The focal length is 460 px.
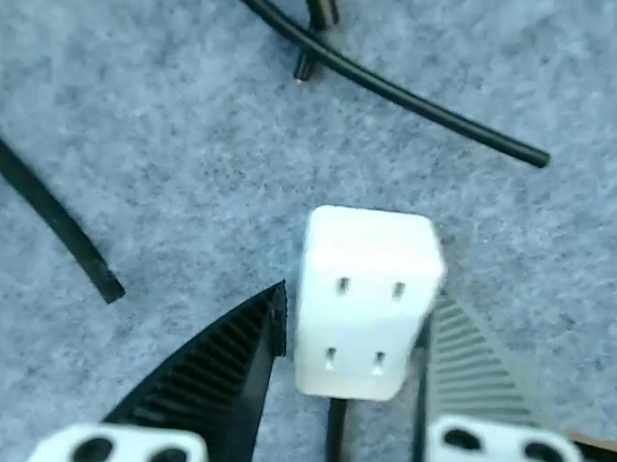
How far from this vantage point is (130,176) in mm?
111

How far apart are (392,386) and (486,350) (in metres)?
0.035

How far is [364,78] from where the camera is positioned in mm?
91

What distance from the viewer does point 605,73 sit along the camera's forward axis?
98 mm

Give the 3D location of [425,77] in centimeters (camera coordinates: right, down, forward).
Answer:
(2.5, -3.3, 9.9)

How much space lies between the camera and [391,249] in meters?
0.101

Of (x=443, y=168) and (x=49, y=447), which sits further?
(x=443, y=168)

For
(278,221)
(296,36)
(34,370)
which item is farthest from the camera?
(34,370)

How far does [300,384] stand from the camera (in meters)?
0.124

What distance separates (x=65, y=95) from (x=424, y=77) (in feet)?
0.260

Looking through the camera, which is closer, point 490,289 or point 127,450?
point 127,450

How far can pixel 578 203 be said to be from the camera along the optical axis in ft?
0.365

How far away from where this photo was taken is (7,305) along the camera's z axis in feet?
0.419

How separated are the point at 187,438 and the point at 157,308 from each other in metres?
0.060

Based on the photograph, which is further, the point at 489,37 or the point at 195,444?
the point at 489,37

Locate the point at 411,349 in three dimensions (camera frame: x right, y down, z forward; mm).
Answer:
(26, 30, 115)

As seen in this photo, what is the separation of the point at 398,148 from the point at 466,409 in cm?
5.7

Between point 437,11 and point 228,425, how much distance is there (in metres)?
0.091

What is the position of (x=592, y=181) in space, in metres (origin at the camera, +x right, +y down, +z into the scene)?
(0.067, -0.012, 0.109)

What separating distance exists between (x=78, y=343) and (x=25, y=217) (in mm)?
40

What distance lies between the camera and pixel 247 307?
113mm

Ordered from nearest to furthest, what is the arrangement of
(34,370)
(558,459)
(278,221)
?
(558,459)
(278,221)
(34,370)

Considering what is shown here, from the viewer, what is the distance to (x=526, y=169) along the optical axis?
10.8 centimetres
